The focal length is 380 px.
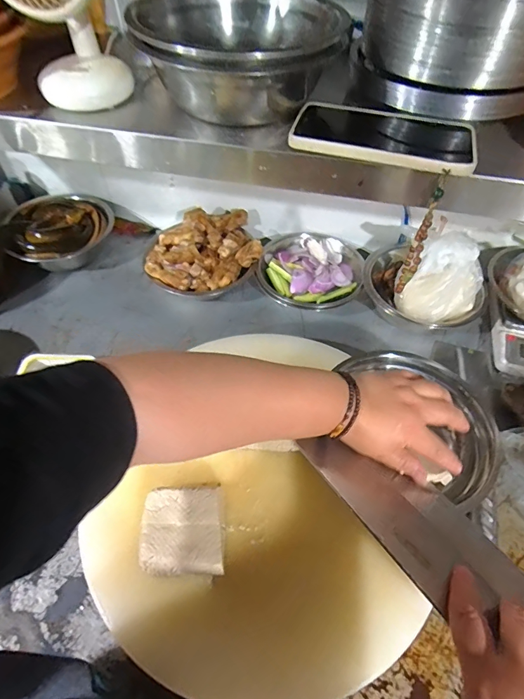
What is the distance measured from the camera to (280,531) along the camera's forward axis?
418 millimetres

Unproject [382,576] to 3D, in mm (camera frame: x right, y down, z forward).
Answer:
(121, 228, 381)

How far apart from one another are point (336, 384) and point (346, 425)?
38 millimetres

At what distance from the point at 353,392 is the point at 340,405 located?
0.018 metres

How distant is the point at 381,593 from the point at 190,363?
1.003 feet

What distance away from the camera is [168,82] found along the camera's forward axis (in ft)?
1.242

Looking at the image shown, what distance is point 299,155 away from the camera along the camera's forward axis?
0.360 meters

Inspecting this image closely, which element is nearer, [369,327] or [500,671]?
[500,671]

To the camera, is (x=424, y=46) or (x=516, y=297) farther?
(x=516, y=297)

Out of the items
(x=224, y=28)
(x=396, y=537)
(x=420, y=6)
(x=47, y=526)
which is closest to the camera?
(x=47, y=526)

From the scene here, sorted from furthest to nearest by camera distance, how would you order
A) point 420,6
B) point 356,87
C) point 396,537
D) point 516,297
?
point 516,297
point 356,87
point 420,6
point 396,537

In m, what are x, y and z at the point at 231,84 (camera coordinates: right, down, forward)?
(-0.029, -0.250, 0.362)

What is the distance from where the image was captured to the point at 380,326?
0.658 metres

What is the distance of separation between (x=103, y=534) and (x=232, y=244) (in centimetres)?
46.4

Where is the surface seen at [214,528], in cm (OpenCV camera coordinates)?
(-4.8, 18.2, 38.7)

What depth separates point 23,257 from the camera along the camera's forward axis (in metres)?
0.673

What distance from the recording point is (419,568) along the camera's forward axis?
11.22 inches

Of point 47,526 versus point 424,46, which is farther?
point 424,46

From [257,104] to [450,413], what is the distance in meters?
0.350

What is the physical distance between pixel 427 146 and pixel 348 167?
0.144m

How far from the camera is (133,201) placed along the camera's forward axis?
761 millimetres

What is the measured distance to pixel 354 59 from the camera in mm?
418

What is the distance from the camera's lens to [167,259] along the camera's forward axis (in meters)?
0.646
